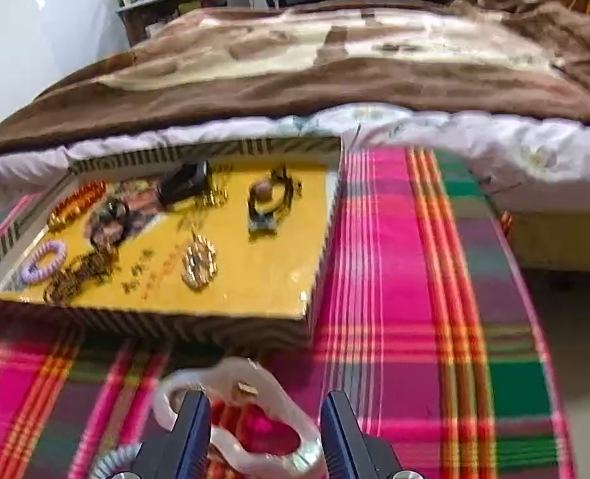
Prompt: the depth at the surface at (171,16)? Reply in plain English.
Response: 2307 mm from the camera.

Prompt: Say which is nearer to the lens: the surface at (435,456) or the surface at (435,154). Reply in plain English.
Response: The surface at (435,456) is closest.

Prompt: What is the range offset of the surface at (268,292) behind the surface at (464,393)? Reply in plain English.
Response: Something like 77 mm.

